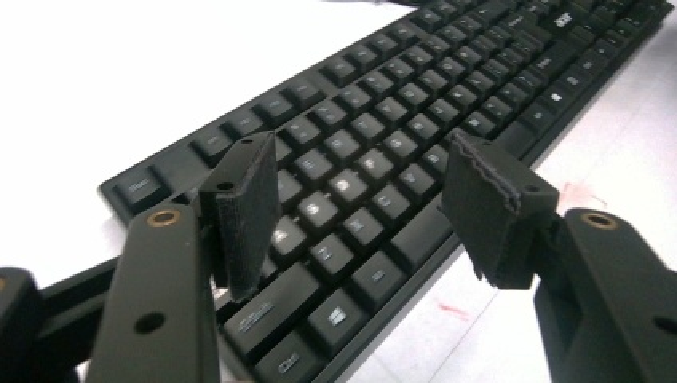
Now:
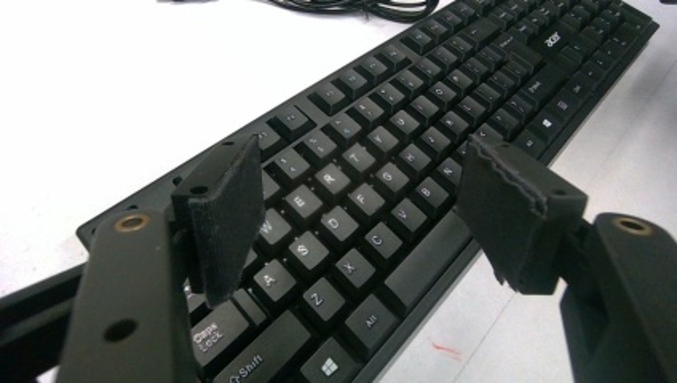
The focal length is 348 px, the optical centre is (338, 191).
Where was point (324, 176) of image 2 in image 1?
[333, 142]
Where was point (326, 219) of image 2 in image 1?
[334, 181]
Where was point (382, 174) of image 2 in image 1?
[390, 141]
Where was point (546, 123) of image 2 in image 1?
[556, 97]
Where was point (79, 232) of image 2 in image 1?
[101, 188]
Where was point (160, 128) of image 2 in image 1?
[177, 101]
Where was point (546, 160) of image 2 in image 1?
[554, 134]
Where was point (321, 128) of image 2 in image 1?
[331, 99]
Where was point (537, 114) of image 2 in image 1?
[546, 88]
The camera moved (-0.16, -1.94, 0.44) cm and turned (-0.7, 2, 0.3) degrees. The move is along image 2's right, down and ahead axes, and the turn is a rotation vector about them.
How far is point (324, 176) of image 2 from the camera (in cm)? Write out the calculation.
In image 1: (333, 142)
Lens distortion: small
With the camera's turn undone = (333, 142) rotated by (0.7, -2, -0.3) degrees = (321, 138)
Disparity in y = 138 - 176 = -38 px
Pixels from centre = 138 - 191 = -53 px
Depth = (focal length * move down - pixels from centre * move ahead) / disparity = (348 * (-1.94) - (-53) * 0.44) / (-38) = (-675.12 - (-23.32)) / (-38) = -651.8 / (-38) = 17.2 cm
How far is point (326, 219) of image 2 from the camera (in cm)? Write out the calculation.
In image 1: (334, 181)
Lens distortion: small
With the camera's turn undone = (334, 181) rotated by (0.7, -2, -0.3) degrees = (322, 177)
Disparity in y = 177 - 219 = -42 px
Pixels from centre = 177 - 191 = -14 px
Depth = (focal length * move down - pixels from centre * move ahead) / disparity = (348 * (-1.94) - (-14) * 0.44) / (-42) = (-675.12 - (-6.16)) / (-42) = -668.96 / (-42) = 15.9 cm
